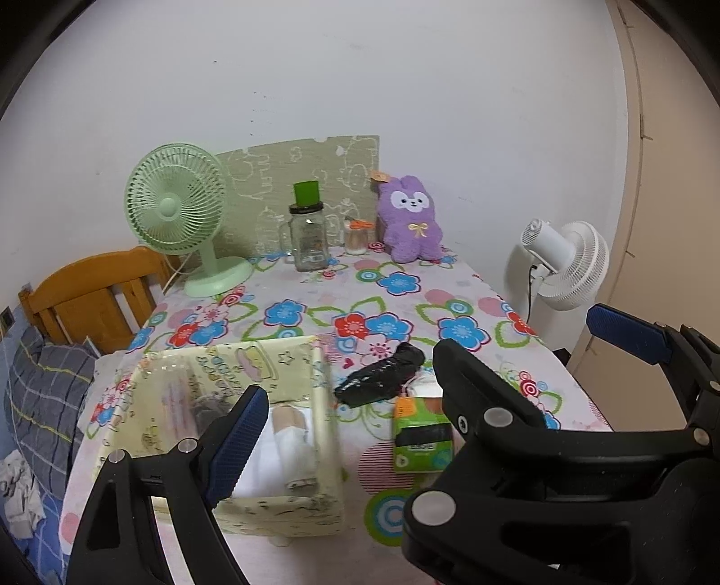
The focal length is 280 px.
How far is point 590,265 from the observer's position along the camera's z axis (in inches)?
21.34

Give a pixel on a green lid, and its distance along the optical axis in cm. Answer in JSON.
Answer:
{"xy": [306, 193], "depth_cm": 50.9}

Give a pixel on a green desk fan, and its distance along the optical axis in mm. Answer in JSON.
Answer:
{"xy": [176, 211], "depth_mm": 377}

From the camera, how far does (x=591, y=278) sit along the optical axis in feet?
1.792

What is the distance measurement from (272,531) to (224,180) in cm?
50.5

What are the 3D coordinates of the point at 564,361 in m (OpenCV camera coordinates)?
(1.117, 0.261, 1.218)

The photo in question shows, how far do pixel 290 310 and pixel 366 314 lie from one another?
5.15 inches

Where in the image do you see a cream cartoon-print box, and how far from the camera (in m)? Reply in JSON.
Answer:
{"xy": [269, 360], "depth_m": 0.248}

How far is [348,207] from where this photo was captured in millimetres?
668

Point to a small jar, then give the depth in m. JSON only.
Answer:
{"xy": [355, 236], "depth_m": 0.630}

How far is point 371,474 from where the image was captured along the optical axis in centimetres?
23.0

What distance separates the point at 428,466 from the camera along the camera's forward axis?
0.694 feet

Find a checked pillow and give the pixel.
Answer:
[45,396]

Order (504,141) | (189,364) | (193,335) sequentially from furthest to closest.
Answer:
(504,141)
(193,335)
(189,364)

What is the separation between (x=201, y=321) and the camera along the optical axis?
0.451m

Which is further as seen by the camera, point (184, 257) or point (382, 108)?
point (184, 257)

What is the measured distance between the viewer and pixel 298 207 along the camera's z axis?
52.0cm

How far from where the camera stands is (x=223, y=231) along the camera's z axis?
25.05 inches

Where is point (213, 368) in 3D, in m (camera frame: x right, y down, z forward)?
(-0.148, 0.054, 0.243)

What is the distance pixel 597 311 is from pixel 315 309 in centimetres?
41.2

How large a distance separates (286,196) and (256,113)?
0.767ft

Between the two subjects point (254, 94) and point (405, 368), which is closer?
point (405, 368)
